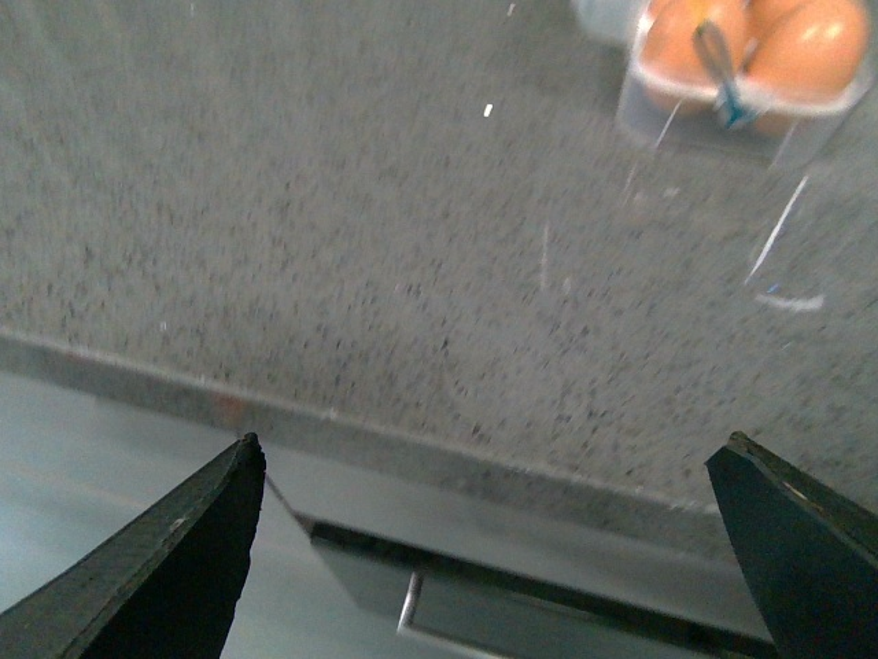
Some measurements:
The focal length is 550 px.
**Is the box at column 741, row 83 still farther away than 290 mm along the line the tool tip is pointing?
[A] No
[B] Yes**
A

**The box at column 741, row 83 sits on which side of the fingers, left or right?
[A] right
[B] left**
A

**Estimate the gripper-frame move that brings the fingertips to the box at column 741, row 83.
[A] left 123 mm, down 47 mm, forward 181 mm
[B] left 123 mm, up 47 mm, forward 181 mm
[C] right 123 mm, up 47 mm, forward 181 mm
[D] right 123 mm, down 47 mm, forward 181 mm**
C

